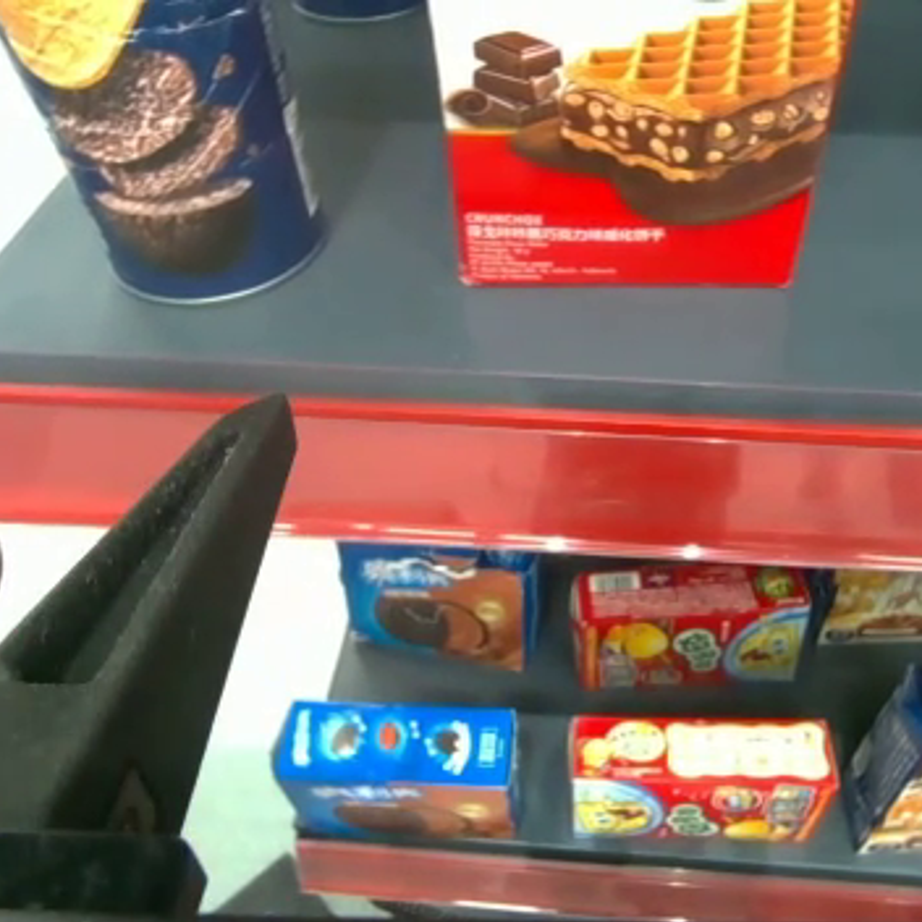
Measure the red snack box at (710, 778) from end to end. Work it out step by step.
Actual size ≈ 14.7 cm
Edge pixels: (571, 776), (835, 780)
Size in pixels = √((835 − 571)² + (780 − 776)²) = 264 px
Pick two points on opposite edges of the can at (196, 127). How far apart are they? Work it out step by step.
Actual size ≈ 6.1 cm
Edge pixels: (67, 160), (295, 102)
Size in pixels = √((295 − 67)² + (160 − 102)²) = 235 px
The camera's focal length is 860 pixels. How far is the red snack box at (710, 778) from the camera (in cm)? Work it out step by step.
Distance = focal length × actual size / size in pixels = 860 × 14.7 / 264 = 47.9 cm
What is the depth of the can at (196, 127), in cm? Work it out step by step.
Distance = focal length × actual size / size in pixels = 860 × 6.1 / 235 = 22.3 cm
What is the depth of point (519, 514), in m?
0.236
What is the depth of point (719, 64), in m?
0.200
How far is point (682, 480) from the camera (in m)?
0.227
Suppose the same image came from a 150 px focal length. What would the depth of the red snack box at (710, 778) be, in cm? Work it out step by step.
Distance = focal length × actual size / size in pixels = 150 × 14.7 / 264 = 8.4 cm
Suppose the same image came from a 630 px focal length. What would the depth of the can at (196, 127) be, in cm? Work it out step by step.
Distance = focal length × actual size / size in pixels = 630 × 6.1 / 235 = 16.4 cm
